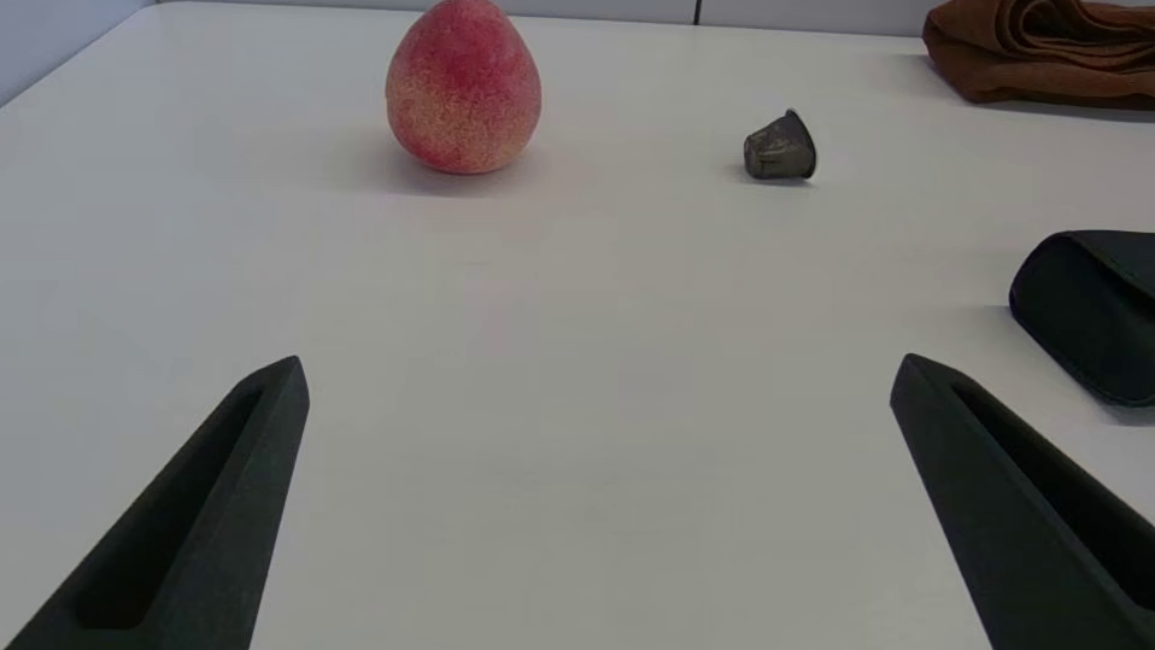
width (the peach) - 7.2 cm.
